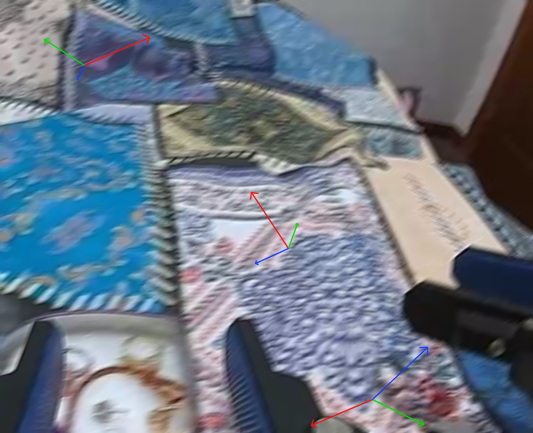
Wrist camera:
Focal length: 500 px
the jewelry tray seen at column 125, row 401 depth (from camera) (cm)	21.3
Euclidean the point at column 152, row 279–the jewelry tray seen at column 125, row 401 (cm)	10.2
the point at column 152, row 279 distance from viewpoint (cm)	30.4
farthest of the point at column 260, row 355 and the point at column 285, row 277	point at column 285, row 277
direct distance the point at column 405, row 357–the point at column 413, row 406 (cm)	3.2
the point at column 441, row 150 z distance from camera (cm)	228.1
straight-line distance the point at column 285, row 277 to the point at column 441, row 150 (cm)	216.0
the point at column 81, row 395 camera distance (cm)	20.7
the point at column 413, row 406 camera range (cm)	24.4
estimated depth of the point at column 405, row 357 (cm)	26.9
